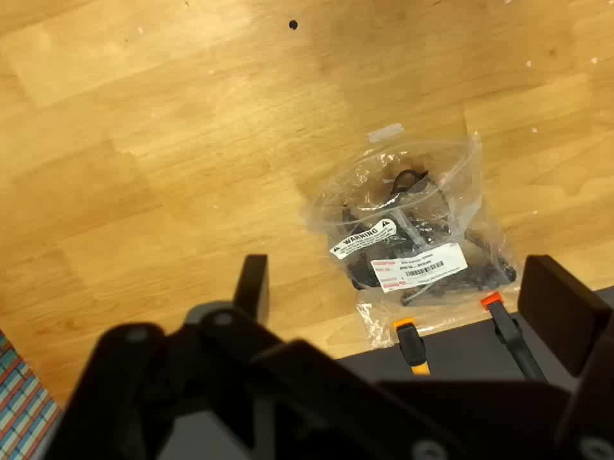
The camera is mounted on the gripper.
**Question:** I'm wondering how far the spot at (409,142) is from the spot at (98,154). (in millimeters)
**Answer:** around 372 mm

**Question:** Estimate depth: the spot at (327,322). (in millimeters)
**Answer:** around 663 mm

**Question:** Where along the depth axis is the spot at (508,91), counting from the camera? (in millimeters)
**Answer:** around 532 mm

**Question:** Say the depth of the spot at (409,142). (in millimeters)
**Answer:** around 558 mm

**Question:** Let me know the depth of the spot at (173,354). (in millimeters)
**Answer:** around 109 mm

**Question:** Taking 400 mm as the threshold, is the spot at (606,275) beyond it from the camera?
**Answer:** yes

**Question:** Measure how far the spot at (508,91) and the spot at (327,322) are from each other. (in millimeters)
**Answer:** around 376 mm

